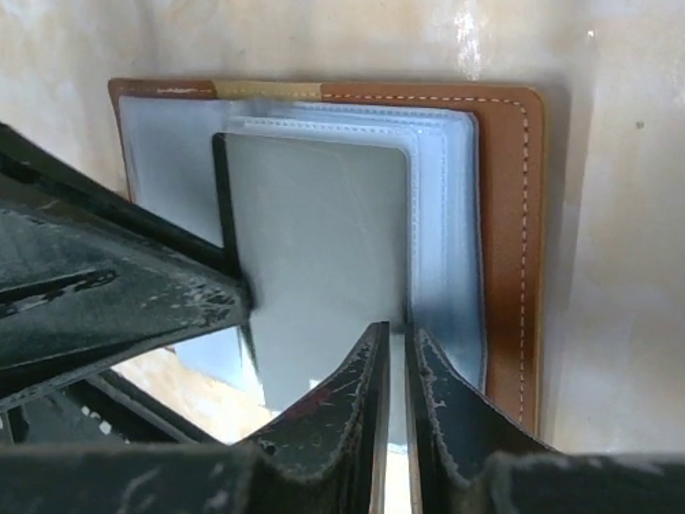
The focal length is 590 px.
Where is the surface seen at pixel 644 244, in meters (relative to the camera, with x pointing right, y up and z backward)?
(0.061, 0.003, -0.113)

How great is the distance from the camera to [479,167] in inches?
4.98

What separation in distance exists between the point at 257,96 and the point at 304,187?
2.8cm

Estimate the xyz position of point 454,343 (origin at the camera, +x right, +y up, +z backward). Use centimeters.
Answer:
(2.7, -2.1, -14.1)

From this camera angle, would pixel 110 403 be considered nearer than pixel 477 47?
No

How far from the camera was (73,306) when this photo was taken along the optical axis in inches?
6.20

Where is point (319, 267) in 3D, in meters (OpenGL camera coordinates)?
(-0.006, -0.003, -0.161)

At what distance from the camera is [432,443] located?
7.8 centimetres

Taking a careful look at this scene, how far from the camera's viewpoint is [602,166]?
0.114 m

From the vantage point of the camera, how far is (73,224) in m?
0.149

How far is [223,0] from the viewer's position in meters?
0.173

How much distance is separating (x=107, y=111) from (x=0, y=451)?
21.5 centimetres

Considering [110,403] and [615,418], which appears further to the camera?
[110,403]

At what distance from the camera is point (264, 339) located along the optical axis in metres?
0.186

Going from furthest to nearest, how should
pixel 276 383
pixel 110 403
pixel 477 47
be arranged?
pixel 110 403 → pixel 276 383 → pixel 477 47

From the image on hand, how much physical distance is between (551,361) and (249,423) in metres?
0.131

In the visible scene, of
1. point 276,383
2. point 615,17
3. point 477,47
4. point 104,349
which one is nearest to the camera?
point 615,17

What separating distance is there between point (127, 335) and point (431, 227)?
0.285 feet

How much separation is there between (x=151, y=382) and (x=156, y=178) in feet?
0.356

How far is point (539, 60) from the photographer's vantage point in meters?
0.117

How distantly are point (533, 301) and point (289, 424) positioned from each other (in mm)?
67

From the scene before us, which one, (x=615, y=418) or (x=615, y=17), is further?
(x=615, y=418)

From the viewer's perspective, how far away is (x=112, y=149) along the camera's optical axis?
23.5 cm
